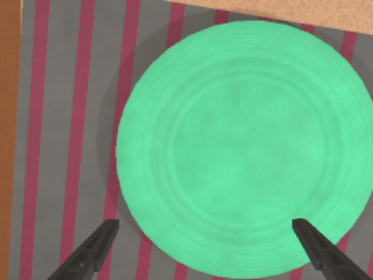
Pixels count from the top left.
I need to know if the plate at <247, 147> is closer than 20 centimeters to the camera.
no
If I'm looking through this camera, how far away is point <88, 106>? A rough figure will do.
Its depth is about 41 centimeters.
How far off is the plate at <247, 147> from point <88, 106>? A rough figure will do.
I'd say 17 centimeters.
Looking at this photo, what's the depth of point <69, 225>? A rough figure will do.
I'd say 43 centimeters.
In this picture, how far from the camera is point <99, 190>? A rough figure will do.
Looks like 43 centimeters.
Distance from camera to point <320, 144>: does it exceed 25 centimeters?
yes
